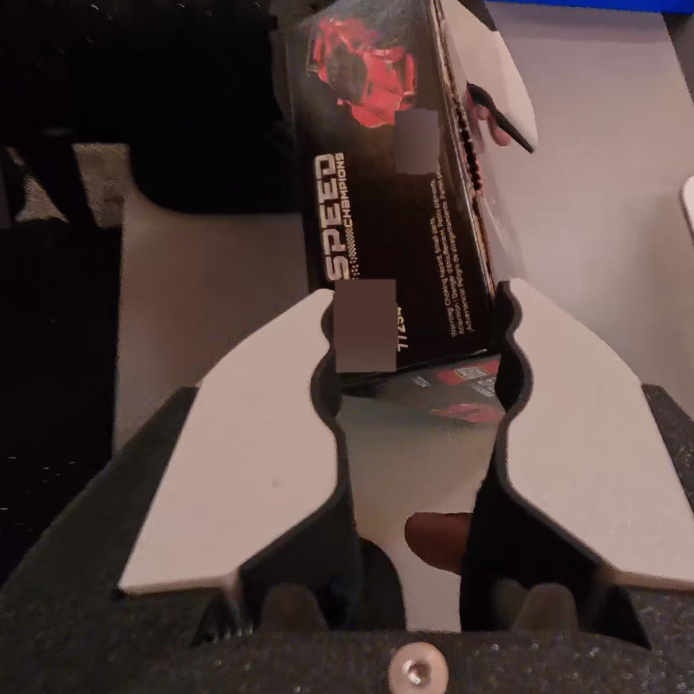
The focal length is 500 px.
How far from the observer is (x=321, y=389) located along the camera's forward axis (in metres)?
0.097

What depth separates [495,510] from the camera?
75 mm

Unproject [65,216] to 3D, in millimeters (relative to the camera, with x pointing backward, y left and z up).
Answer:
(-662, 328, 159)

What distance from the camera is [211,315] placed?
1.326 ft

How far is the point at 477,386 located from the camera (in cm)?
16.5

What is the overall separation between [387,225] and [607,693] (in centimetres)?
13.0

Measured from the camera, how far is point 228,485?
0.078 m

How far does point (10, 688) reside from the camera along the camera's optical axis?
60 millimetres

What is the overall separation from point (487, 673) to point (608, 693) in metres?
0.012

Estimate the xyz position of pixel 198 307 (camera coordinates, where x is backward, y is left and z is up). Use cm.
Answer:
(-40.6, 10.8, 3.1)

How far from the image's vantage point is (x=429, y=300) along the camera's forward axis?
0.144 metres

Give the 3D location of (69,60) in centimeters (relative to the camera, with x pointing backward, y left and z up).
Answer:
(-36.7, 18.2, 19.3)

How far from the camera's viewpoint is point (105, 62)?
1.203 feet

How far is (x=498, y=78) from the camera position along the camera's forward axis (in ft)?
0.698
